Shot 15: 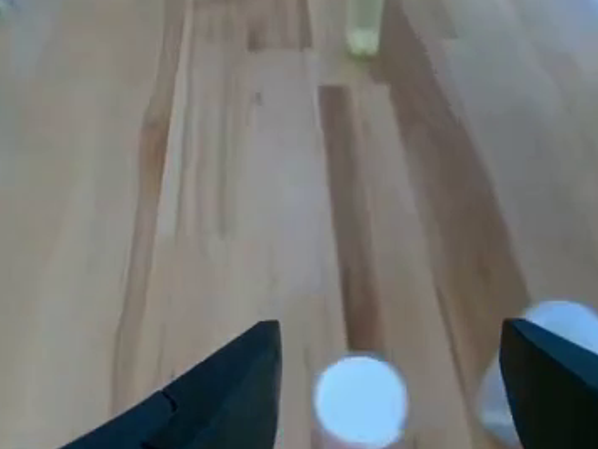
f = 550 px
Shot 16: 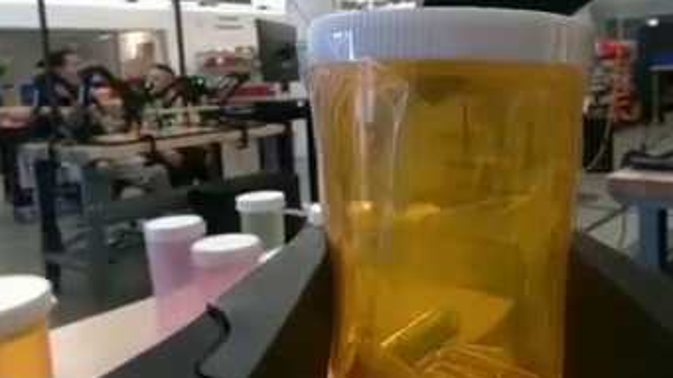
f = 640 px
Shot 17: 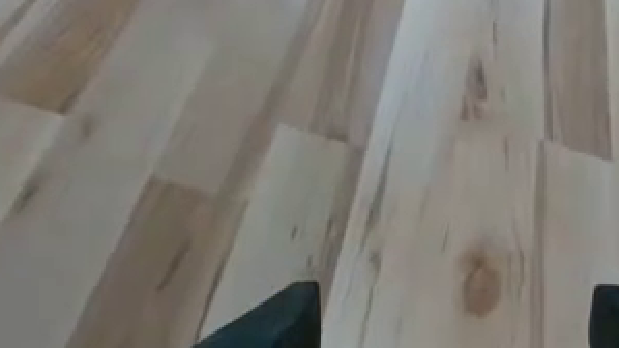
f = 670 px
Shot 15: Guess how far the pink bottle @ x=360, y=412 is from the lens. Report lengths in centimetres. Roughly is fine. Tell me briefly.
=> Close to 15 centimeters.
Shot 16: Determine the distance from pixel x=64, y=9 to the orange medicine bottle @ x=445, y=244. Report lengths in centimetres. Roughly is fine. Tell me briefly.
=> Estimated: 514 centimeters.
